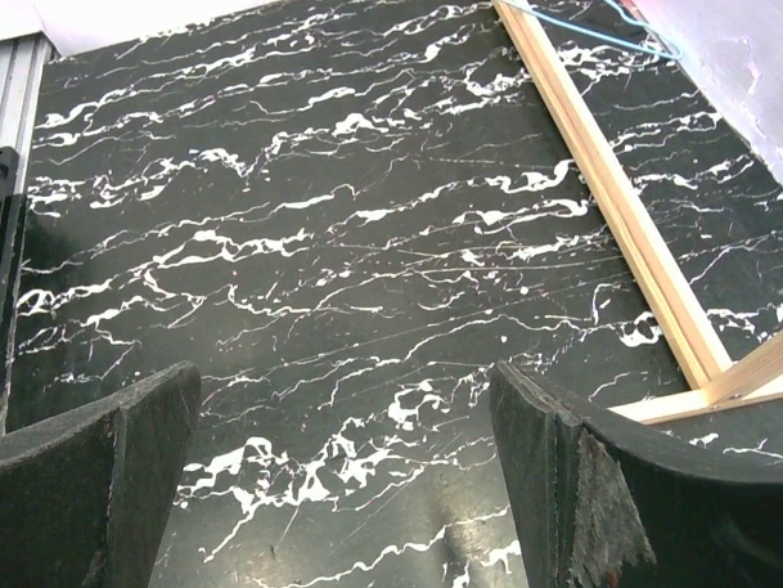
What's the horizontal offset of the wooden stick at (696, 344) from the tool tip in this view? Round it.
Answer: Right by 24 cm.
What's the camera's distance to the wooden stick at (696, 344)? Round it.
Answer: 35 cm.
